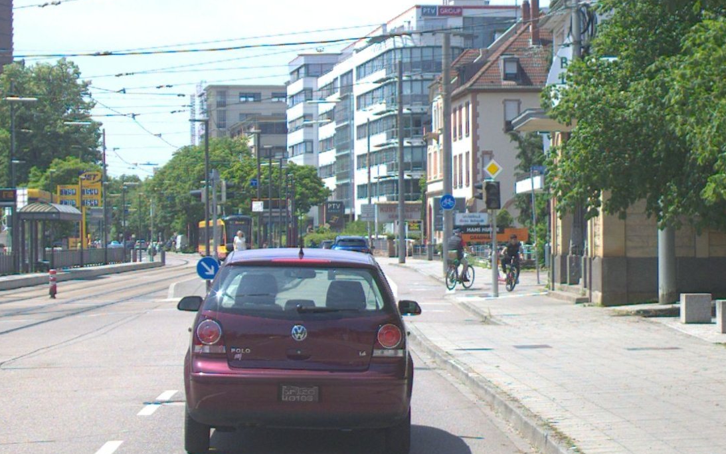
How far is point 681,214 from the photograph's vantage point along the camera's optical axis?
137ft

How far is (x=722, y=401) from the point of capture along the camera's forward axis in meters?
20.2

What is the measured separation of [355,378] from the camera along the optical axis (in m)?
15.3

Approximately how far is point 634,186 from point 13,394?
21.6 meters

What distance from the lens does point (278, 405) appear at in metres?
14.9

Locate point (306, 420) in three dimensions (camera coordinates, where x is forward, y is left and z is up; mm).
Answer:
(15178, 375, -1281)

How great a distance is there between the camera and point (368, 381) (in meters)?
15.2

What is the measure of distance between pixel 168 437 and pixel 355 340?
9.64ft

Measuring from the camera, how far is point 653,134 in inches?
1657

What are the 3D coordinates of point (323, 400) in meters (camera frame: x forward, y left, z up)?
(15.26, 0.26, -1.16)

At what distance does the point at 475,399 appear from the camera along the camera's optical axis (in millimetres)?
22946

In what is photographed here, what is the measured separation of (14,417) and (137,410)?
1.23 meters

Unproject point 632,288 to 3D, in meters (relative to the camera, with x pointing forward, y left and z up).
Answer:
(48.79, -5.77, -1.31)

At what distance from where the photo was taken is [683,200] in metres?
42.2

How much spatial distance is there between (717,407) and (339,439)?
5.07 m

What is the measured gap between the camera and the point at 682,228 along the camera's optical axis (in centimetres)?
4089

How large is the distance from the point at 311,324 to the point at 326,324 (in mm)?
140
